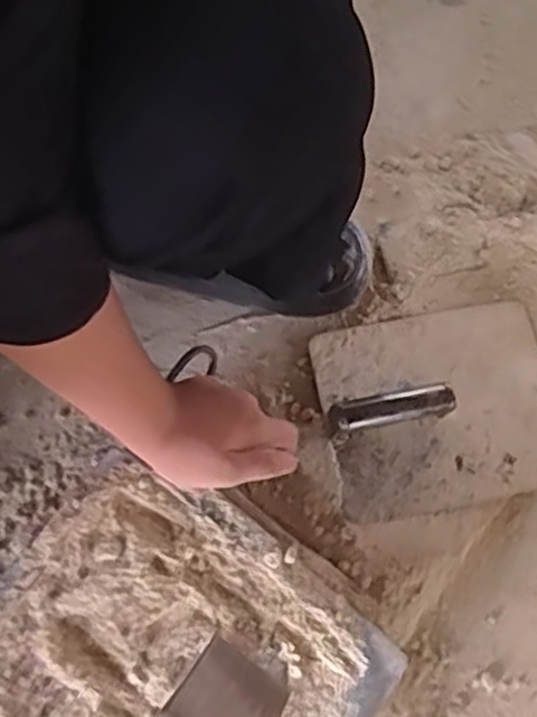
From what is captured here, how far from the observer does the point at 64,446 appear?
0.658 metres

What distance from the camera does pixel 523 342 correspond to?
660mm

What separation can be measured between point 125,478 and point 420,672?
0.920 feet

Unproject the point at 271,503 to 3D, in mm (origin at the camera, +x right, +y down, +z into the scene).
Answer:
(4, 117, 628)

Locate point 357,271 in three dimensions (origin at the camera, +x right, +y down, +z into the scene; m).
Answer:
(0.079, -0.077, 0.636)

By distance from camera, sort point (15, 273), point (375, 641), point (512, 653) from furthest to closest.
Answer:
point (512, 653) > point (375, 641) > point (15, 273)

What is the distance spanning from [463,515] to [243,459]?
0.220 m

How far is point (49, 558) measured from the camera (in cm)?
52.2

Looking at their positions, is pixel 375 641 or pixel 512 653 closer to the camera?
pixel 375 641

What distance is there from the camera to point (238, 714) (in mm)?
417

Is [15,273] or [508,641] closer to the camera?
[15,273]

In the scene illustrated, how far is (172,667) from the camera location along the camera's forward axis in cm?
50.2

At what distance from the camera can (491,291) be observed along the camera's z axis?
666 mm

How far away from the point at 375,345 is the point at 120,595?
0.291 metres

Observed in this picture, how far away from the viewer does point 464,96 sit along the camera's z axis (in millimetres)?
706

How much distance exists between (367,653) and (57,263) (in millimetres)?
325

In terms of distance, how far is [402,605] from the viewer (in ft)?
1.953

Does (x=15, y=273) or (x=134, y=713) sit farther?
(x=134, y=713)

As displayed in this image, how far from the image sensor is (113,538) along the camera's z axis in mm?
519

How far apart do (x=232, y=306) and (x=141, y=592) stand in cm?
25.9

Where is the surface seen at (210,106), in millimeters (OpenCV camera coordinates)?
(-25, -109, 309)

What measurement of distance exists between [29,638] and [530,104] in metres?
0.631

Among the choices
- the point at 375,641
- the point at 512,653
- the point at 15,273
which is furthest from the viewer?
the point at 512,653
